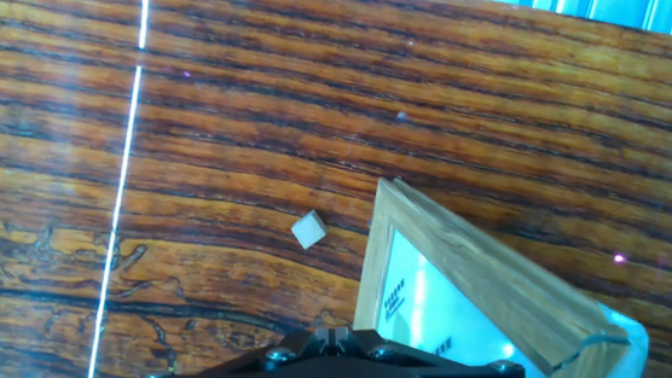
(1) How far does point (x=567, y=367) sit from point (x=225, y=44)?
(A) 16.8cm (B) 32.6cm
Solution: B
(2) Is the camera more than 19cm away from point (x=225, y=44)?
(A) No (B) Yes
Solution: B
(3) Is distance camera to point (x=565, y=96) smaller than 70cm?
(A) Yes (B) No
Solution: A
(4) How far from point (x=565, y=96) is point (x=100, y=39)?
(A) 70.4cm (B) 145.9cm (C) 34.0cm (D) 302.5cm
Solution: C
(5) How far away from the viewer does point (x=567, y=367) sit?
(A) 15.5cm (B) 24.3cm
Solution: A
